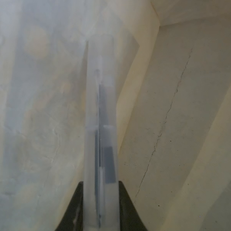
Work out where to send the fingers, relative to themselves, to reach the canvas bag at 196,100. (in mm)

For the jaws to reach the canvas bag at 196,100, they need to travel 146 millimeters to the right, 19 millimeters up and 121 millimeters forward.

